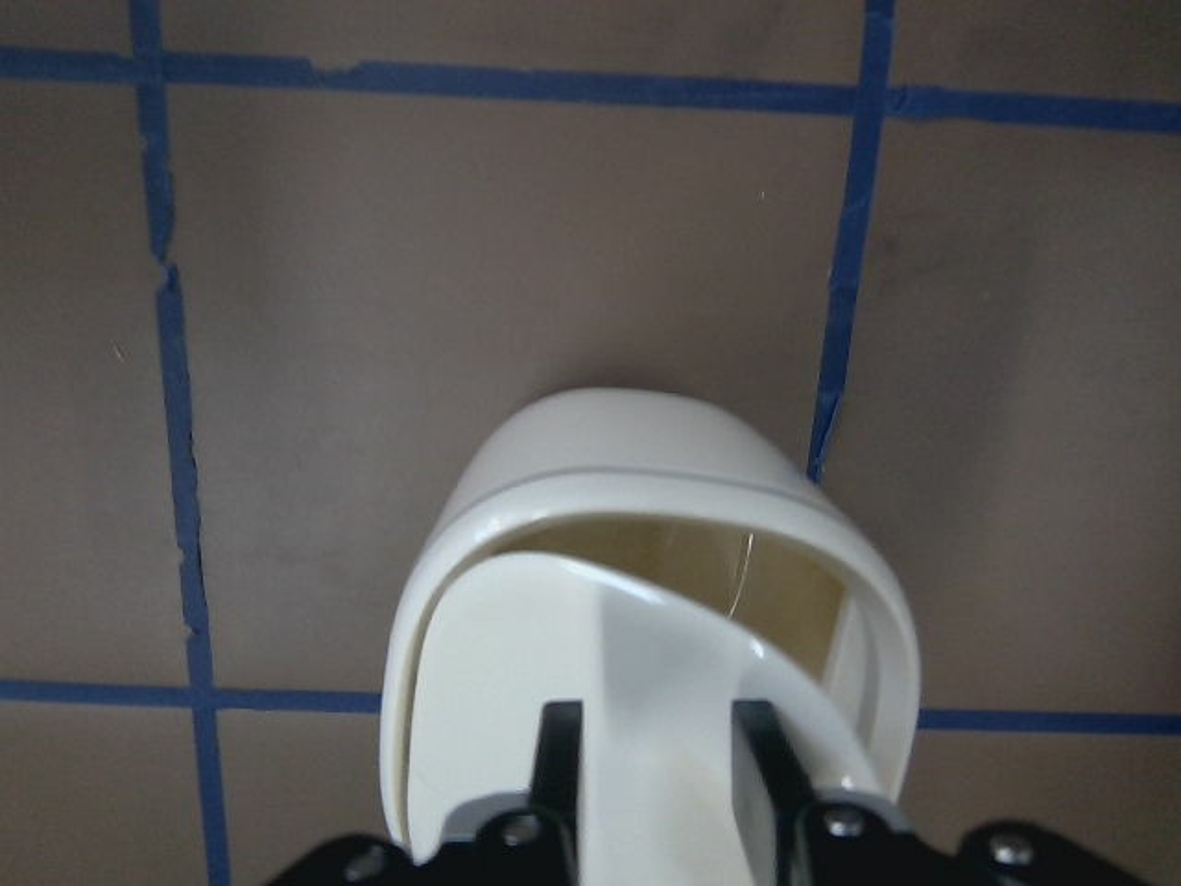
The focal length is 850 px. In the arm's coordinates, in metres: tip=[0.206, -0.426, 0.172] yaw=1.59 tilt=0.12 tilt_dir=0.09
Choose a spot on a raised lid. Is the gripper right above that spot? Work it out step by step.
Raised lid: at (635, 648)
Spot straight below the gripper: (654, 721)
Gap right in the picture ≈ -0.003 m
Gap up in the picture ≈ 0.014 m
Picture right, in the arm's axes = (cos(yaw), sin(yaw)) = (cos(1.59), sin(1.59)) = (-0.019, 1.000)
Picture up, in the arm's axes = (-sin(yaw), cos(yaw)) = (-1.000, -0.019)
Move = gap right × picture right + gap up × picture up = -0.003 × (-0.019, 1.000) + 0.014 × (-1.000, -0.019) = (-0.014, -0.003) m
Target = tip + move = (0.206, -0.426) + (-0.014, -0.003) = (0.192, -0.429) m
Length of the move = √((-0.014)² + (-0.003)²) = 0.014 m
Lined up (within 0.02 m)? 0.014 < 0.02, so yes
